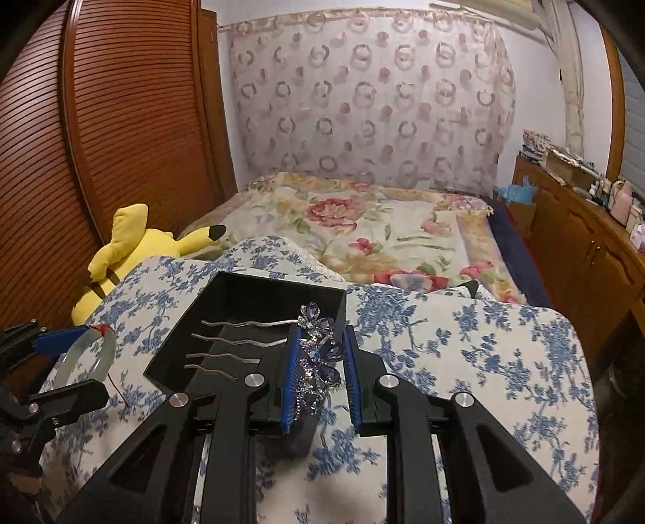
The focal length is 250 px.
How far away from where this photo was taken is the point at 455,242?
0.833 m

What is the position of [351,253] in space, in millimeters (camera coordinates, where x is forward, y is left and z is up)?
(801, -99, 61)

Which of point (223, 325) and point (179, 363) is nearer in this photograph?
point (179, 363)

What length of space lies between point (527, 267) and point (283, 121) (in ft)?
6.419

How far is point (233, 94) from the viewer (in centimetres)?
166.2

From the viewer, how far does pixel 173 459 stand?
0.133 feet

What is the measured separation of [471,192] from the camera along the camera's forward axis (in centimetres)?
169.1

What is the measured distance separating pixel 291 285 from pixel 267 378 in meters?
0.134

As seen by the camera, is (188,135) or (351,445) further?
(188,135)

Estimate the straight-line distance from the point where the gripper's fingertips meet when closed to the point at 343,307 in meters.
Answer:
0.066

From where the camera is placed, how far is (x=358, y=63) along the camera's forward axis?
134.2cm

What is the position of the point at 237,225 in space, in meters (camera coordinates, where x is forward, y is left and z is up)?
(0.940, 0.332, 0.184)

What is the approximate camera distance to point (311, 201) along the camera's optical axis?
1.175 meters

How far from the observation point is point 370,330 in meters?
0.236

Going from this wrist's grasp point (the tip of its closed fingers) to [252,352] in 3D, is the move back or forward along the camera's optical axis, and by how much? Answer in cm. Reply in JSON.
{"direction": "forward", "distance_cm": 9.1}

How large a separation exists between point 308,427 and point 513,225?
124.6 centimetres

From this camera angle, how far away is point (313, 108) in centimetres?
165.1

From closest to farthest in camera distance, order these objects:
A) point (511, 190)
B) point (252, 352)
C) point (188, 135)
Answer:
point (252, 352) < point (188, 135) < point (511, 190)

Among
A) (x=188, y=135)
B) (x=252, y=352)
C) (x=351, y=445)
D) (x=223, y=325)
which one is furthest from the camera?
(x=188, y=135)

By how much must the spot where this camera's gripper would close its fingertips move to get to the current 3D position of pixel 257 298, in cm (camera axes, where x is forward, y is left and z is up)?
(10.0, 6.1, 1.1)

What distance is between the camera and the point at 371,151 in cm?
177.5

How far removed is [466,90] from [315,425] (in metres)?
2.090

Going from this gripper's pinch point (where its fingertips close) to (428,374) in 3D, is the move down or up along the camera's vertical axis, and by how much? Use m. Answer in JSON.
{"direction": "down", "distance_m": 0.054}

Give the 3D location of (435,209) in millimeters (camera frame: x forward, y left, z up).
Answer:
(1051, -535, 293)

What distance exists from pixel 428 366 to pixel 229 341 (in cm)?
19.0

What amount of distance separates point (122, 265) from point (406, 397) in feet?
2.309

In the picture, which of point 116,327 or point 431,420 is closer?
point 431,420
